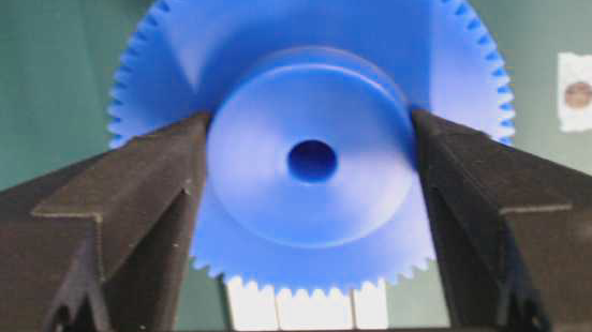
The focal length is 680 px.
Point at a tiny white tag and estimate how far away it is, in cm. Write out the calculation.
Pixel: (582, 92)
Opposite edges: (582, 56), (582, 131)
Size in the image = 131 - 56 = 75 px
True size: about 3.1 cm
Distance from the camera = focal length * true size / size in the image = 680 * 3.1 / 75 = 28.1 cm
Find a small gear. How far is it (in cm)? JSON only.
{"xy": [311, 44], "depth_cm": 15.9}
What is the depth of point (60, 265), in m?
0.088
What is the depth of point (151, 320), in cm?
12.7
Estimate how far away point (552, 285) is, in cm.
8.3
